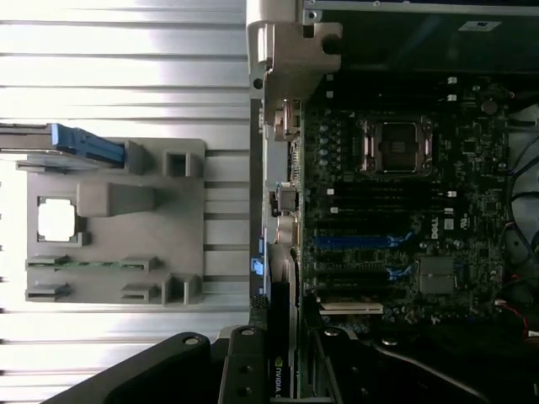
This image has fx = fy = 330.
**Question:** If you had to point to where the CPU socket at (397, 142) isn't, would you point left or right of centre? Return JSON.
**Answer:** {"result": "left"}

**Question:** If the CPU socket were pushed to the left in the image, would it end up nearer the photo's centre? Return JSON.
**Answer:** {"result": "yes"}

